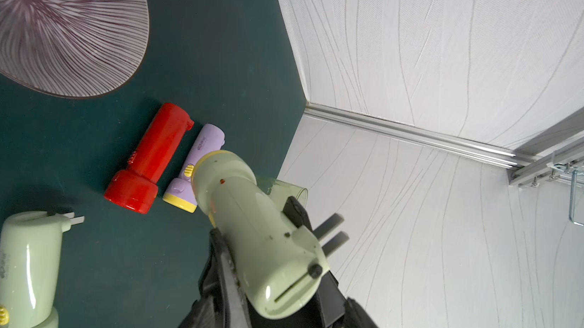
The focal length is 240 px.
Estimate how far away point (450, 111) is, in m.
0.537
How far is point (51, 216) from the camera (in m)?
0.204
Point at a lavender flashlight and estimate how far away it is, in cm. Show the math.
Pixel: (178, 196)
Edges: (177, 206), (212, 125)
Apparent size = √((212 - 177)² + (206 - 125)²) = 88 px
True size ≈ 11.8 cm
Depth = focal length × true size / apparent size = 240 × 11.8 / 88 = 32.2 cm
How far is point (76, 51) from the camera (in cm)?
18.4
